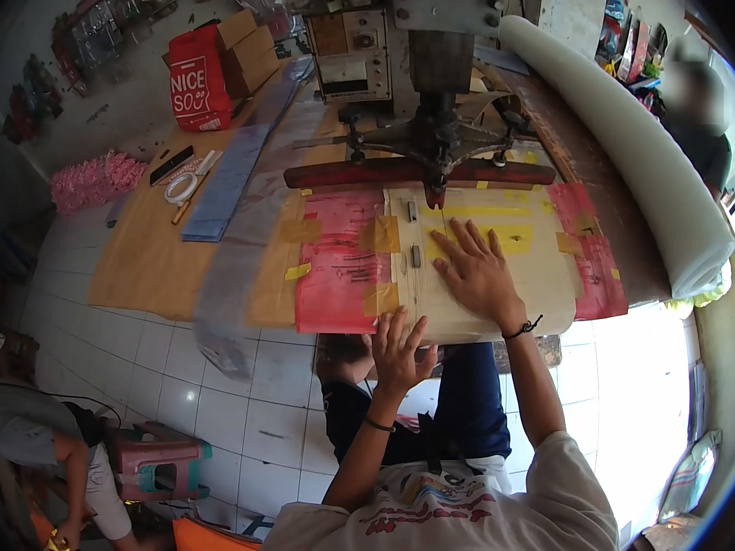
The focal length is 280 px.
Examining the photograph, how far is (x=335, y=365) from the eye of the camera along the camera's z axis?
0.776 m

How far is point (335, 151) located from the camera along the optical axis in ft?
1.878

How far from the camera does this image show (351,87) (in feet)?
1.695

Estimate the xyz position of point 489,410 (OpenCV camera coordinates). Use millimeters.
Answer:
(233, 252, 452)

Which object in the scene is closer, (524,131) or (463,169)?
(463,169)

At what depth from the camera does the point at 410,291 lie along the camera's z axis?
0.412m

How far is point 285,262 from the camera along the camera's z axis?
17.61 inches

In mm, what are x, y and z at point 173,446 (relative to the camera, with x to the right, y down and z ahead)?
(-782, 719, 799)

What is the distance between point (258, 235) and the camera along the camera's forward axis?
477mm

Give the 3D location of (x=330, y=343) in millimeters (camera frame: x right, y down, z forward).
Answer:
(-164, 308, 1244)

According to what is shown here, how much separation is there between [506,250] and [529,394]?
23.1 centimetres

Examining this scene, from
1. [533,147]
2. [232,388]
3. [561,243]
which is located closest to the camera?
[561,243]

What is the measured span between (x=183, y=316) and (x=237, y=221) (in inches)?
8.25

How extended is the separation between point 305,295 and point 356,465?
0.291 m

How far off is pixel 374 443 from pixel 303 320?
0.230 meters

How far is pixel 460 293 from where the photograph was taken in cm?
38.8

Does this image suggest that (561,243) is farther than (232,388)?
No

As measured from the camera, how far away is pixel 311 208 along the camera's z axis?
497 mm

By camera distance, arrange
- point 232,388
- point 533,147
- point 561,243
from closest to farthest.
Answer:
point 561,243, point 533,147, point 232,388

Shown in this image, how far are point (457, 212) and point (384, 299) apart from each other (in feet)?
0.675

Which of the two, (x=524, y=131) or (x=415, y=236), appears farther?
(x=524, y=131)

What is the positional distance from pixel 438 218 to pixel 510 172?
0.157 meters

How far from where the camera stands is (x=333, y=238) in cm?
46.2
